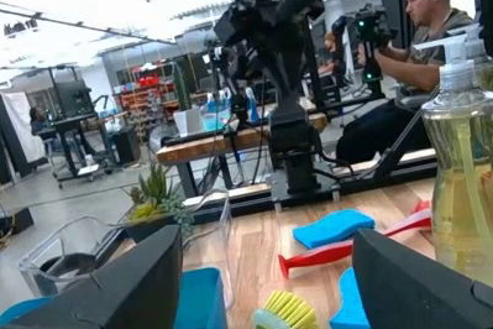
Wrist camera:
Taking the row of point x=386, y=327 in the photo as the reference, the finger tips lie above it.
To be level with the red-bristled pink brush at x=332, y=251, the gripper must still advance 36.9 cm.
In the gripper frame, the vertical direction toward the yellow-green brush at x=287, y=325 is down.
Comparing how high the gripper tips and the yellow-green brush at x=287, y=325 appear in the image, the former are higher.
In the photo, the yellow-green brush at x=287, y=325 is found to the right of the gripper.
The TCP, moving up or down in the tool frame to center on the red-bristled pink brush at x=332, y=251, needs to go 21.5 cm down.
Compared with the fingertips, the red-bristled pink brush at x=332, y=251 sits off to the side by 11.3 cm to the right.
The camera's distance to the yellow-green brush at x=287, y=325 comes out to 37.7 cm.
